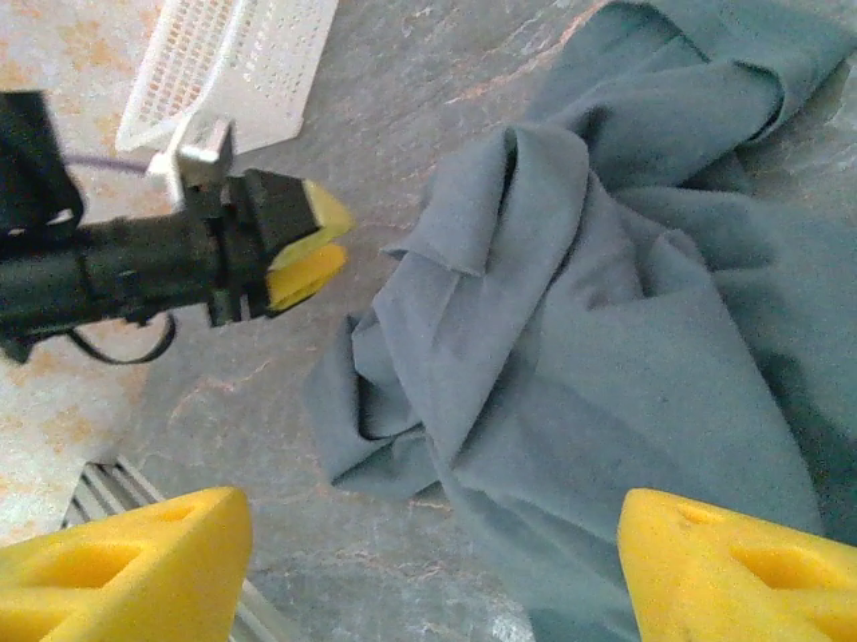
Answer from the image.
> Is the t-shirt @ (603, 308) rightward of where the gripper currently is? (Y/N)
Y
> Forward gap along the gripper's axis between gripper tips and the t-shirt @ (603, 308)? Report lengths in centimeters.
8.4cm ahead.
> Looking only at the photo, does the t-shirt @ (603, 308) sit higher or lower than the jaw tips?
In the photo, the t-shirt @ (603, 308) appears higher than the jaw tips.
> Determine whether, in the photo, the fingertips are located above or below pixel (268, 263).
The fingertips appear below pixel (268, 263) in the photo.
